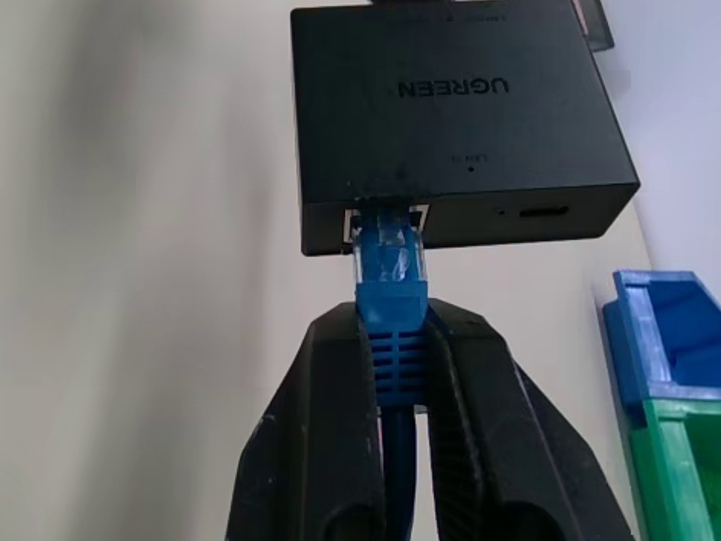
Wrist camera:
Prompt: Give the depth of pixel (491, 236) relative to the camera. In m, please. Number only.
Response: 0.11

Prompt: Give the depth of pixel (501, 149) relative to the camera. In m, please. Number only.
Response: 0.10

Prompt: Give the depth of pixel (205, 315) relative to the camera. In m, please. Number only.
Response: 0.18

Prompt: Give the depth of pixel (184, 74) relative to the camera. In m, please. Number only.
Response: 0.22

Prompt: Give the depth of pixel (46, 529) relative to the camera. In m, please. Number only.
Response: 0.12

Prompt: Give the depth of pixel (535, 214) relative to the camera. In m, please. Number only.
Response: 0.11

